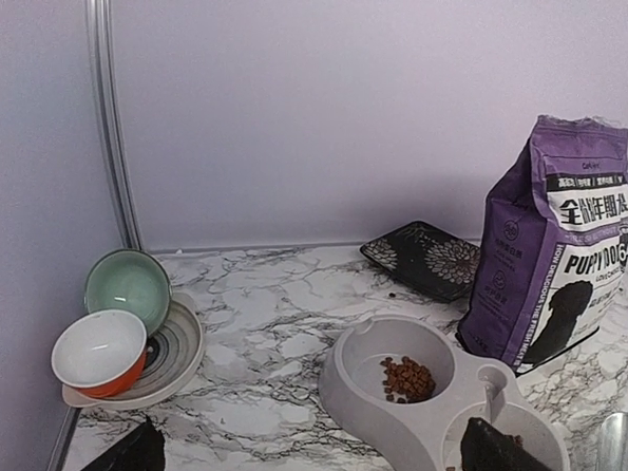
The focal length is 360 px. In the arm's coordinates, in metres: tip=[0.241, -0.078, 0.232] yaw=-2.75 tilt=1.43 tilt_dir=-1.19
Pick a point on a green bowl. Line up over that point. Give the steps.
Green bowl: at (127, 280)
Going straight down, the gripper lands: below the picture
Gap right in the picture: about -0.234 m
Gap up in the picture: about 0.295 m
Picture right, in the arm's axes = (cos(yaw), sin(yaw)) = (cos(-2.75), sin(-2.75)) = (-0.924, -0.382)
Picture up, in the arm's axes = (-sin(yaw), cos(yaw)) = (0.382, -0.924)
Move = gap right * picture right + gap up * picture up = -0.234 * (-0.924, -0.382) + 0.295 * (0.382, -0.924) = (0.329, -0.183) m
New position = tip + move = (0.241, -0.078) + (0.329, -0.183) = (0.570, -0.261) m
Length of the move = sqrt(0.329^2 + (-0.183)^2) = 0.376 m
Lined up before the move (within 0.02 m)? 0.376 >= 0.02, so no
